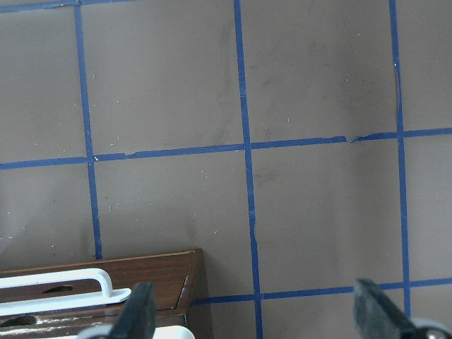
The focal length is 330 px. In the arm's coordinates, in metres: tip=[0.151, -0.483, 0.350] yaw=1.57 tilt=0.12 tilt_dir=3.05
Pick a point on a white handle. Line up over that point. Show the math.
White handle: at (109, 296)
Spot straight below the gripper: (235, 210)
Error right in the picture ≈ -0.153 m
Error up in the picture ≈ -0.084 m
Picture right, in the arm's axes = (cos(yaw), sin(yaw)) = (cos(1.57), sin(1.57)) = (0.001, 1.000)
Picture up, in the arm's axes = (-sin(yaw), cos(yaw)) = (-1.000, 0.001)
Move = error right · picture right + error up · picture up = -0.153 · (0.001, 1.000) + (-0.084) · (-1.000, 0.001) = (0.084, -0.153) m
Goal = tip + move = (0.151, -0.483) + (0.084, -0.153) = (0.235, -0.636) m
Distance to move = √(0.084² + (-0.153)²) = 0.175 m
Lined up to begin with (within 0.02 m)? 0.175 ≥ 0.02, so no
